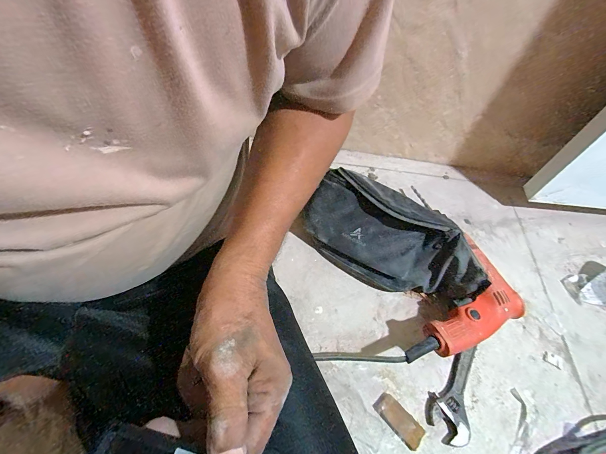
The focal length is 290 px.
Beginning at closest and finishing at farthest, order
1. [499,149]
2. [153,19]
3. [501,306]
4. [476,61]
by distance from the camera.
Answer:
[153,19], [501,306], [476,61], [499,149]

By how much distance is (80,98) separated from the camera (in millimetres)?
145

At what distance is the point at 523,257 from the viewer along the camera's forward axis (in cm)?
53.4

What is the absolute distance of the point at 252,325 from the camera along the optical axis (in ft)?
0.668

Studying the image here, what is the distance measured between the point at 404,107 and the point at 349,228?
281 millimetres

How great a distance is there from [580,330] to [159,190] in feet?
2.085

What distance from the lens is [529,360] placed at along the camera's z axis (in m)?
0.433

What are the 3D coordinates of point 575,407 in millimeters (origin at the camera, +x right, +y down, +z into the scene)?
(384, 254, 402)

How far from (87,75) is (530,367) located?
60.2 centimetres

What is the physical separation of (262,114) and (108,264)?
0.177 m

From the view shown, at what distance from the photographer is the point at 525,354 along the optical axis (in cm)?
43.6

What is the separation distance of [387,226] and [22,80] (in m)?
0.427

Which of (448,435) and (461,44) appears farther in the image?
(461,44)

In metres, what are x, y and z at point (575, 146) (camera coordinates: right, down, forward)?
(0.451, -0.134, 0.472)

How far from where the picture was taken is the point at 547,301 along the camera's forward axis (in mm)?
490

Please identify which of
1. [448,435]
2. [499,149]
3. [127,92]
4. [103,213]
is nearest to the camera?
[127,92]

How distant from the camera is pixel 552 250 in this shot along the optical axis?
1.791ft

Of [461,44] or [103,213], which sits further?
[461,44]

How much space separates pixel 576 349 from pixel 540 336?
5.2 centimetres

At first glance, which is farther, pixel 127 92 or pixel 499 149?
pixel 499 149

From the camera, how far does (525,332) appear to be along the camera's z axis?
457 millimetres

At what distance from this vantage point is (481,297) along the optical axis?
16.54 inches

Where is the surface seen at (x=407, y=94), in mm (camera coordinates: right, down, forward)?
(198, -251, 541)
